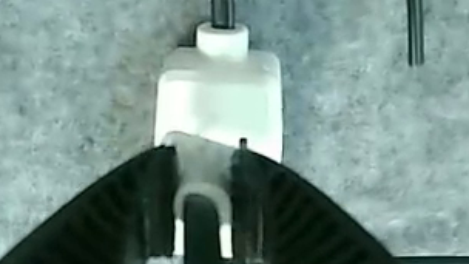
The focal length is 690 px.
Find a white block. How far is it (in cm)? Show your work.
Pixel: (219, 98)
Opposite edges: (157, 82), (281, 96)
Span in the image = sqrt((281 - 157)^2 + (96 - 82)^2) = 125 px
Real span: about 2.8 cm
Depth = focal length * real span / span in the image = 690 * 2.8 / 125 = 15.5 cm
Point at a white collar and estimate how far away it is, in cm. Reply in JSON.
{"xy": [204, 161], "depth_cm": 13.1}
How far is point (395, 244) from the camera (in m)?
0.200
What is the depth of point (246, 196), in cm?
11.9
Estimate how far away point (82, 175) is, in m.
0.176
